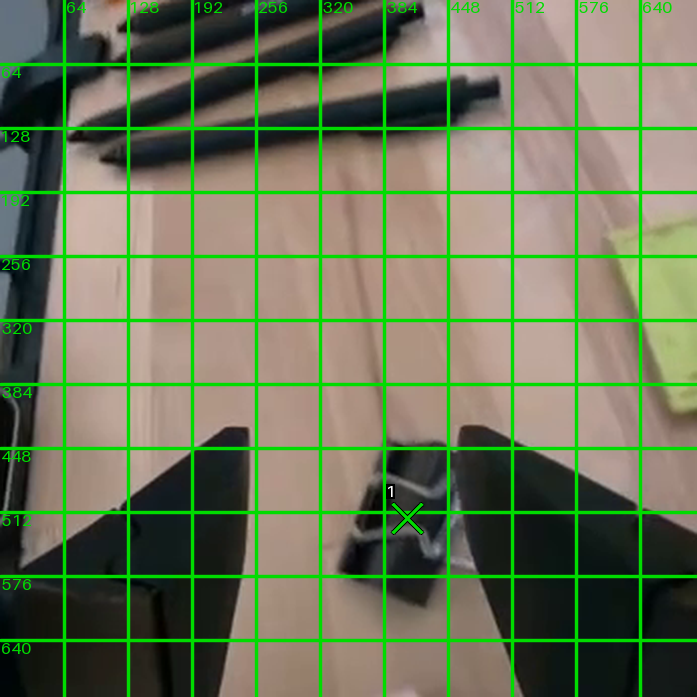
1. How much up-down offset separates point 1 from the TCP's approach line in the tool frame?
2.7 cm down
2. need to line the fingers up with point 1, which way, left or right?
Right
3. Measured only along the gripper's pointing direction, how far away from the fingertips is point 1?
About 1.9 cm
